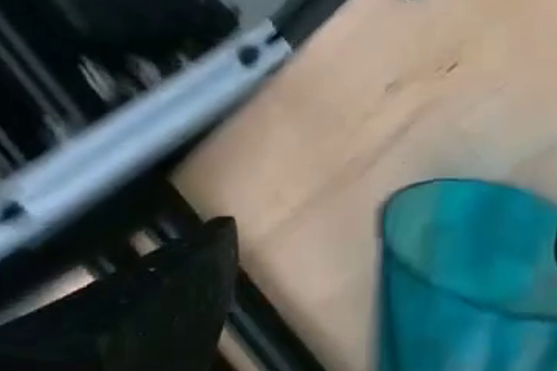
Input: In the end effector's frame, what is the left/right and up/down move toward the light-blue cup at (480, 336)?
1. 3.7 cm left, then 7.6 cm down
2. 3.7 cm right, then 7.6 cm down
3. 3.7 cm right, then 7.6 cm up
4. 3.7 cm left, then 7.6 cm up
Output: 2
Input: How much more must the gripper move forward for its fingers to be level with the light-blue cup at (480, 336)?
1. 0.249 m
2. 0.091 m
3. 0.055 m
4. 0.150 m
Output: 3
